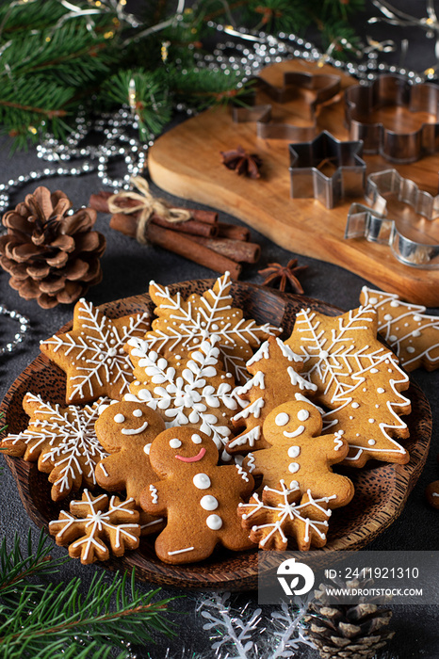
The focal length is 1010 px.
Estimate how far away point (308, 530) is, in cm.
41.4
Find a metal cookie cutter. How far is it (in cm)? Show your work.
Pixel: (285, 95)
Edge pixels: (236, 122), (339, 78)
Size in the image = √((339 - 236)² + (122 - 78)²) = 112 px
Real size ≈ 7.3 cm
Distance from the camera = focal length × real size / size in the image = 1010 × 7.3 / 112 = 65.8 cm
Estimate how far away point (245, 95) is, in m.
0.669
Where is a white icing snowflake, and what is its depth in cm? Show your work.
Pixel: (206, 321)
Edge pixels: (155, 310), (277, 333)
Size in the image = √((277 - 155)² + (333 - 310)²) = 124 px
Real size ≈ 6.0 cm
Distance from the camera = focal length × real size / size in the image = 1010 × 6.0 / 124 = 48.9 cm
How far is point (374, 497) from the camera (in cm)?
43.9
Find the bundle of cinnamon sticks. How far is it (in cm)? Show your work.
Pixel: (189, 235)
Edge pixels: (89, 205), (257, 258)
Size in the image = √((257 - 89)² + (258 - 205)²) = 176 px
Real size ≈ 10.3 cm
Distance from the camera = focal length × real size / size in the image = 1010 × 10.3 / 176 = 59.1 cm
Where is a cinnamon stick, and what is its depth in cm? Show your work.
Pixel: (177, 245)
Edge pixels: (111, 216), (240, 271)
Size in the image = √((240 - 111)² + (271 - 216)²) = 140 px
Real size ≈ 8.2 cm
Distance from the camera = focal length × real size / size in the image = 1010 × 8.2 / 140 = 59.2 cm
